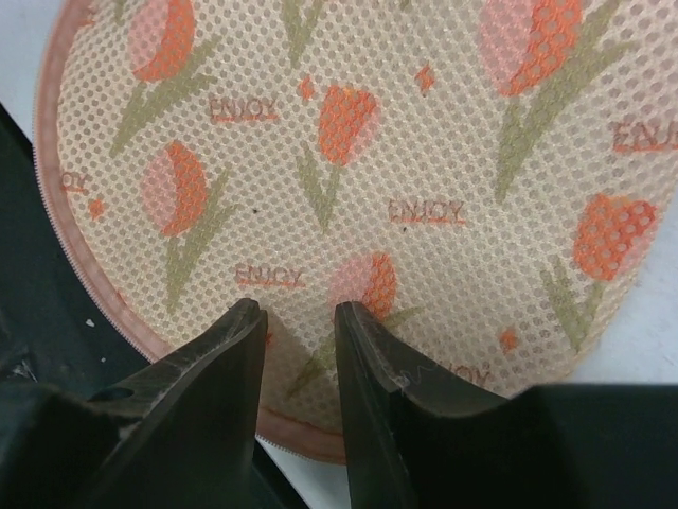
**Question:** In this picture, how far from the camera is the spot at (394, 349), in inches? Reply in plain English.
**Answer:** Maybe 3.9 inches.

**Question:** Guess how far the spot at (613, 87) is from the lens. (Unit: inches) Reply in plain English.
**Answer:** 4.8 inches or so.

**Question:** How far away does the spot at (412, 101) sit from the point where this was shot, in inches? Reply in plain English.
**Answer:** 5.1 inches, roughly.

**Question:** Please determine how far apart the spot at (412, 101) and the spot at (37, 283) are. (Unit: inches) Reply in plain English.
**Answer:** My estimate is 7.0 inches.

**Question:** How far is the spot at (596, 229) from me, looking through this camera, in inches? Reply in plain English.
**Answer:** Depth: 4.8 inches.

